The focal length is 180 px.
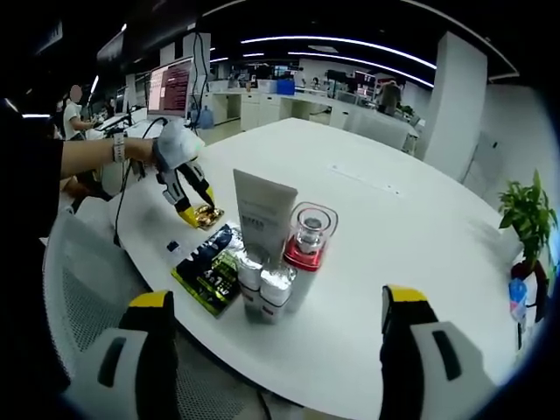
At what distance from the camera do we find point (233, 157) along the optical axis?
0.595 meters

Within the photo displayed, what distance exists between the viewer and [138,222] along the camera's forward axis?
0.336 meters

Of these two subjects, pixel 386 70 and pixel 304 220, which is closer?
pixel 304 220

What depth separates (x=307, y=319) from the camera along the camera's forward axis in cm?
22.3

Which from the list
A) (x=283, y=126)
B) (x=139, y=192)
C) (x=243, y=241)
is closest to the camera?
(x=243, y=241)

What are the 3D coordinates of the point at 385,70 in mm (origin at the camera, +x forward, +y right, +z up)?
(3453, 3064, 3970)

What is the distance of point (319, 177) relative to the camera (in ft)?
1.714

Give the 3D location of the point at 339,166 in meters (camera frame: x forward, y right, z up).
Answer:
(0.592, 0.206, 0.144)

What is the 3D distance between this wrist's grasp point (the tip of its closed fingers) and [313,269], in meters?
0.038

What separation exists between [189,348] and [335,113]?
250.0 centimetres

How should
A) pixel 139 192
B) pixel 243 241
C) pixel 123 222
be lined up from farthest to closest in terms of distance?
1. pixel 139 192
2. pixel 123 222
3. pixel 243 241

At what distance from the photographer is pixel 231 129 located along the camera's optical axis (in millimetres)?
3125

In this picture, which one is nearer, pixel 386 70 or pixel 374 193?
pixel 374 193

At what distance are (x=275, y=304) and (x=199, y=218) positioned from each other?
262 millimetres

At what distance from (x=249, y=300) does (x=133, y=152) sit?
1.031 feet

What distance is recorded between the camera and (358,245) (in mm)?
334

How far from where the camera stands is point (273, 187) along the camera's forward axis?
5.68 inches

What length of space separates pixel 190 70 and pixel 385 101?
3670 millimetres

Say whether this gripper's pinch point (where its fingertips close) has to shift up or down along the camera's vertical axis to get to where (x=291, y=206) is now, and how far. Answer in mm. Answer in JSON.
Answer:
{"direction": "up", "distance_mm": 58}

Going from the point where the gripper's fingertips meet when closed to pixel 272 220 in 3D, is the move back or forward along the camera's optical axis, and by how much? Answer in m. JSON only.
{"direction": "forward", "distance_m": 0.032}

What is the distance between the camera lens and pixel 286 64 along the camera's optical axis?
454.3cm

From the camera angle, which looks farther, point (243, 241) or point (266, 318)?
point (266, 318)

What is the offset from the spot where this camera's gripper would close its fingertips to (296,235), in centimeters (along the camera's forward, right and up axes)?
(2.7, 0.4, 3.3)

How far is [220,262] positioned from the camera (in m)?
0.286

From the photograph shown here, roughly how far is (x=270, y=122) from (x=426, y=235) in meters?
2.706

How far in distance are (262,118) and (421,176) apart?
2561 millimetres

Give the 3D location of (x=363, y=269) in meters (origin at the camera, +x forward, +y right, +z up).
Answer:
(0.291, 0.152, -0.107)
